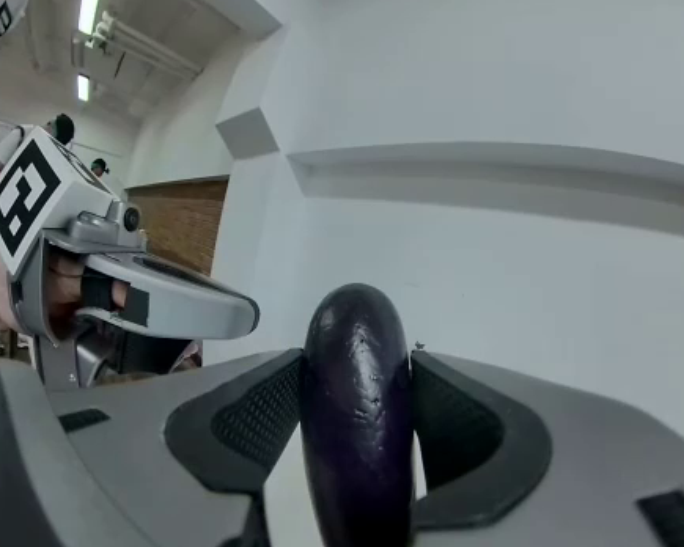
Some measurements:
> In this picture, how far from the camera is the surface at (439, 343)? Use cm. Leave out the unit.
76.0
> Between the dark purple eggplant seen at (357, 431) and the surface at (321, 439), how far is it? Use cm. Leave out the unit.
1.7
> For this image, determine the depth of the dark purple eggplant seen at (357, 431). Use cm. Leave out the unit.
8.8
> Please determine whether the surface at (321, 439) is closer to the camera than the surface at (197, 236). Yes or no?
yes
